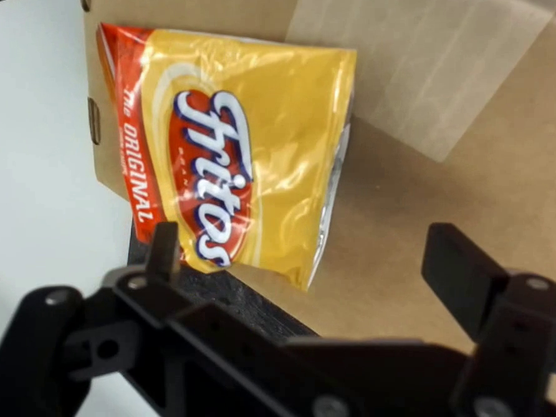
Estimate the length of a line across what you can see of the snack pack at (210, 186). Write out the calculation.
Actual size ≈ 11.1 cm
Edges: (201, 270), (228, 36)
Size in the image = sqrt((228 - 201)^2 + (270 - 36)^2) = 236 px
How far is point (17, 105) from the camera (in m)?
0.769
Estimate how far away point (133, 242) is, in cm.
59.6
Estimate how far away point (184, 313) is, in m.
0.097
